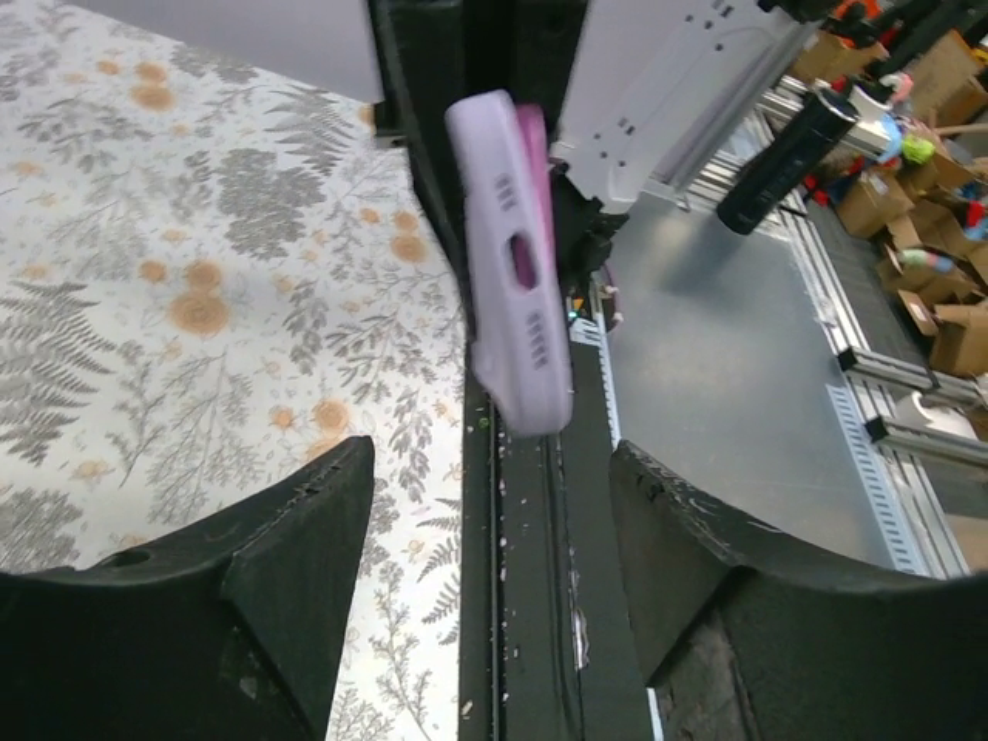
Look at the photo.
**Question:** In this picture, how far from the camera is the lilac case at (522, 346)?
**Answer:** The distance from the camera to the lilac case at (522, 346) is 12.7 cm.

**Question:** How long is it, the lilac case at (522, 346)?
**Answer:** The length of the lilac case at (522, 346) is about 7.2 cm.

